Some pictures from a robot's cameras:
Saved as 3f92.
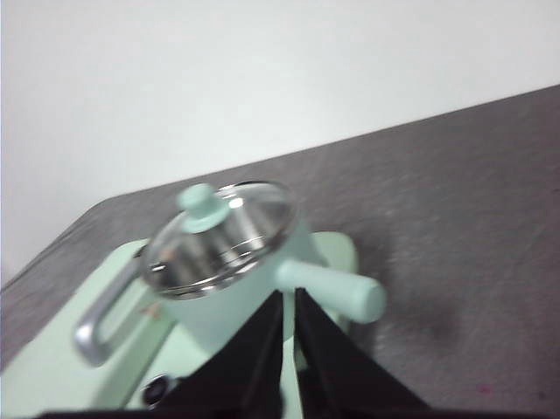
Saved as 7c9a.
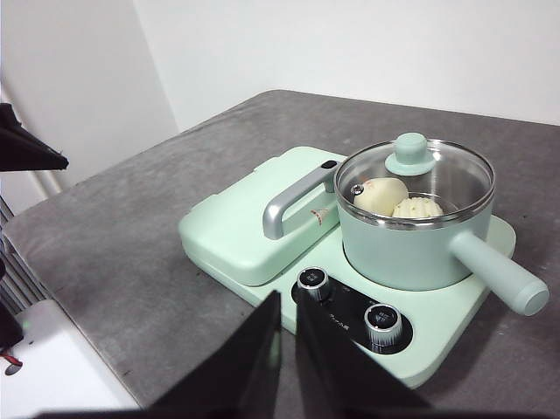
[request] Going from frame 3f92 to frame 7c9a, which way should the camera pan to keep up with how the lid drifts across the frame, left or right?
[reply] right
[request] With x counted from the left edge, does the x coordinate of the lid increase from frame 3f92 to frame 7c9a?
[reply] yes
